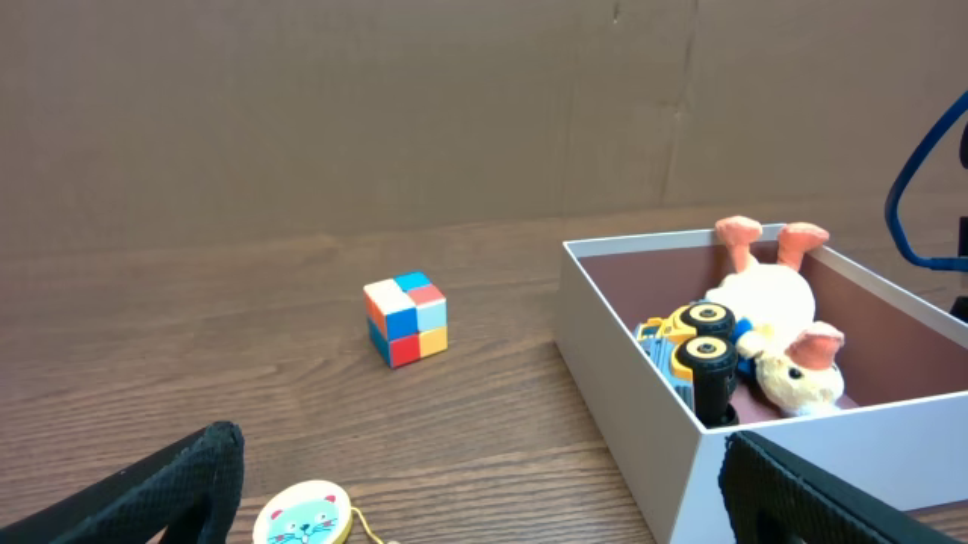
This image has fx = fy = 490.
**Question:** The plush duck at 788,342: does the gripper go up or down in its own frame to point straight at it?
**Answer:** down

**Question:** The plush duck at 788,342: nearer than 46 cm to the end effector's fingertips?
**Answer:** Yes.

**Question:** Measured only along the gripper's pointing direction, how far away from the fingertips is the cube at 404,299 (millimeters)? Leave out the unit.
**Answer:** 253

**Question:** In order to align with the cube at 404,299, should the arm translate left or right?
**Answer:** left

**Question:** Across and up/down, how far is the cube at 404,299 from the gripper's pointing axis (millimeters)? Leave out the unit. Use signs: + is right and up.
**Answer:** (-60, -109)

